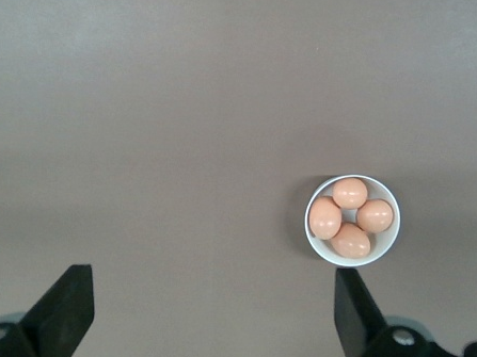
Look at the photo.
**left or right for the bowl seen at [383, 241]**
The answer is right.

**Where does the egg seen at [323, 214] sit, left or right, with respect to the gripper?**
The answer is right.

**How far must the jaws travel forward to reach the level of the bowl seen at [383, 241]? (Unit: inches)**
That'd be 13.4 inches.

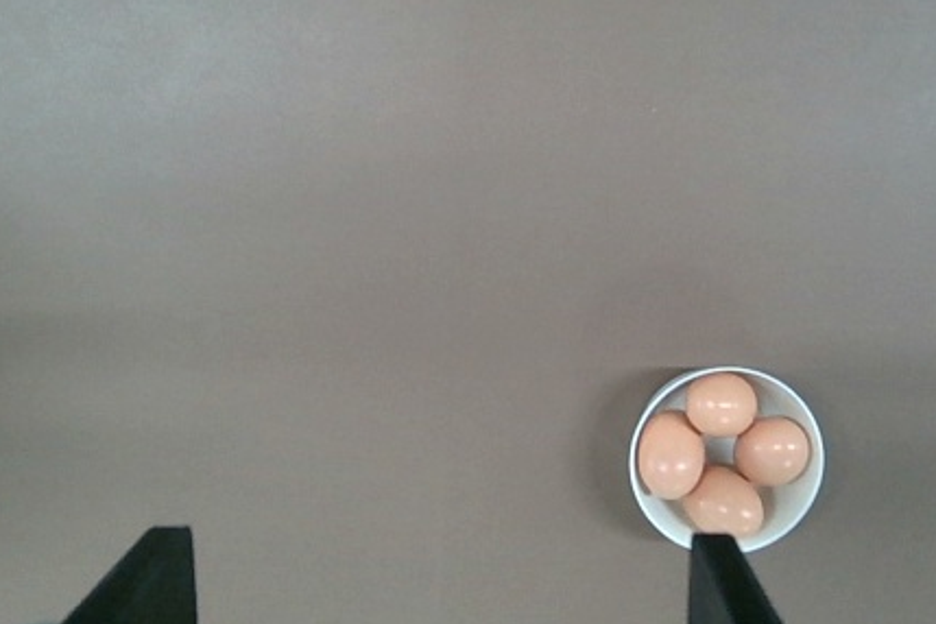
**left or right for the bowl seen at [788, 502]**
The answer is right.

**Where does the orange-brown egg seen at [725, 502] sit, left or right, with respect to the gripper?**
The answer is right.

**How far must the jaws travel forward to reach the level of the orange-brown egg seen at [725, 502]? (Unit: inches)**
That'd be 12.8 inches.

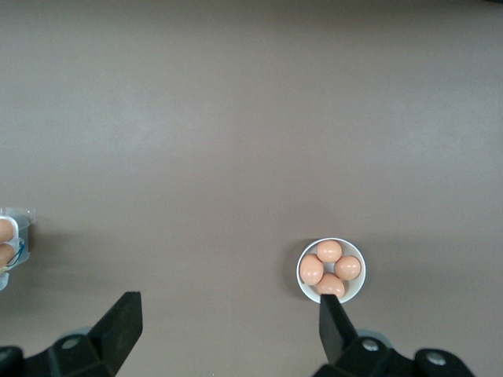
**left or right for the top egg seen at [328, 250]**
The answer is right.

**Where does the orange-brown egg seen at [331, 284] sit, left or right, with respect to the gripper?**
The answer is right.

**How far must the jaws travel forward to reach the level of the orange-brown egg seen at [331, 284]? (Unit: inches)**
That'd be 13.2 inches.

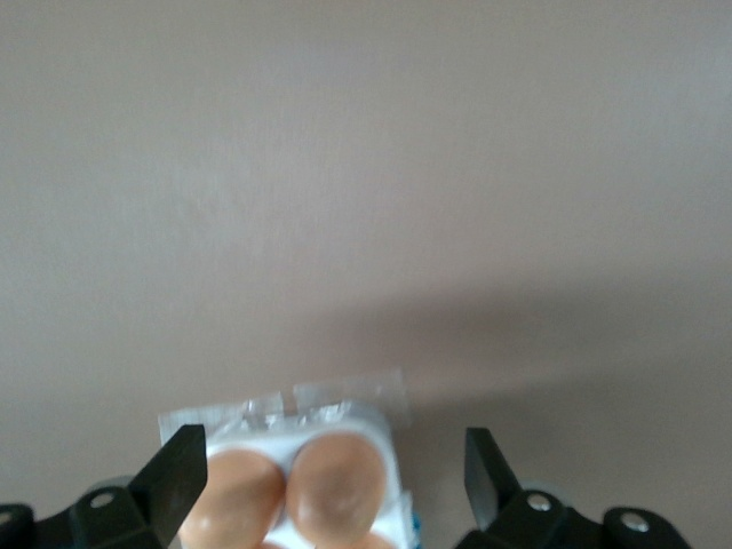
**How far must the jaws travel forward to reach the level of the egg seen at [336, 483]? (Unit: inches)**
That'd be 0.5 inches.

